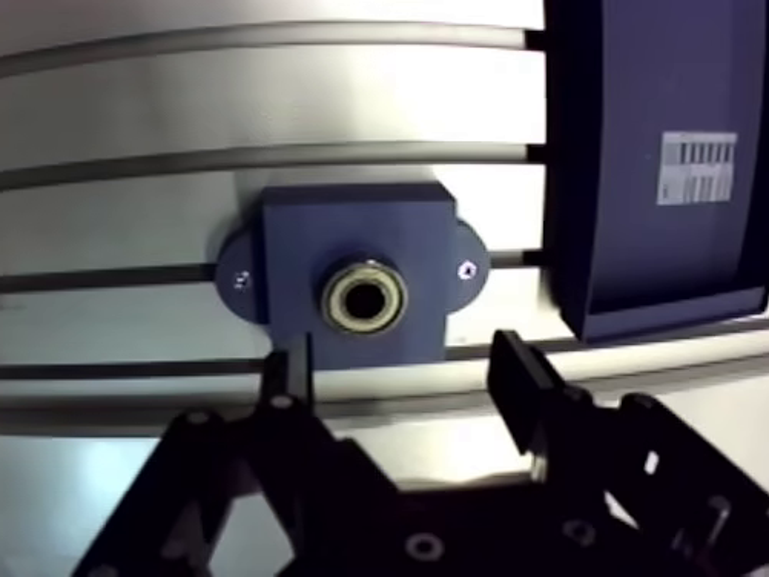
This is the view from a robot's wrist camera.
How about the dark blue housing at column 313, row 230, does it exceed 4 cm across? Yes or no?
Yes.
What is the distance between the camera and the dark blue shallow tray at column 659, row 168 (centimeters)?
Around 23.2 cm.
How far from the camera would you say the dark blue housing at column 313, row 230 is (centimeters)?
Looks like 22.2 cm.
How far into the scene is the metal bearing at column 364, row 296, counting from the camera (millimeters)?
Its depth is about 234 mm.
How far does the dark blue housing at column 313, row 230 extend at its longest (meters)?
0.119 m.
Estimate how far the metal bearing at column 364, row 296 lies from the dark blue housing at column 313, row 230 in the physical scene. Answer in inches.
Looks like 1.3 in.
